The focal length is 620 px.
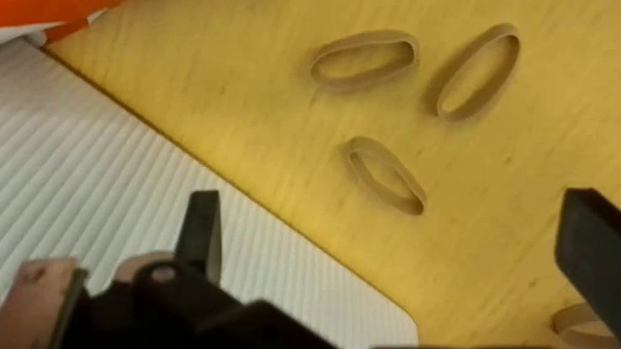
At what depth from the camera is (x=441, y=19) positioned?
0.298 m

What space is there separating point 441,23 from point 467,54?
21 mm

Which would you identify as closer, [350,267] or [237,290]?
[237,290]

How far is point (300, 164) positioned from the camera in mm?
355

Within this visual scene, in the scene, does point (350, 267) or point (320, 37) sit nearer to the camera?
point (320, 37)

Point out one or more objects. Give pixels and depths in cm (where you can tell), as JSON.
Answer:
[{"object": "band", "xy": [362, 82]}, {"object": "white ribbed bin", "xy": [36, 155], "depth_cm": 28.4}]

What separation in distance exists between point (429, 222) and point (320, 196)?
0.065m

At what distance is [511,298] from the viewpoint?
0.387 m

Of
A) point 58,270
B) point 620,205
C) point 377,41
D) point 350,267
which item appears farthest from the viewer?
point 350,267

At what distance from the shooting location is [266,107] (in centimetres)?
33.7

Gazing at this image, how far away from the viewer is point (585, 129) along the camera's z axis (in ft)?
1.047

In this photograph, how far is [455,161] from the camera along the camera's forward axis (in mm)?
340

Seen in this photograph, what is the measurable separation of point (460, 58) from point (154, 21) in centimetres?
15.6

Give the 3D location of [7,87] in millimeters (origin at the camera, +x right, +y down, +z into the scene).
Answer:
(-148, -43, 296)

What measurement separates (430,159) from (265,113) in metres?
0.093

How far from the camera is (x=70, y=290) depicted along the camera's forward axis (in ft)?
0.345

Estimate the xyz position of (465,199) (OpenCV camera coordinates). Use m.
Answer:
(0.086, 0.014, 0.353)

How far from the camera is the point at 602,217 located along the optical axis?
14.1 centimetres
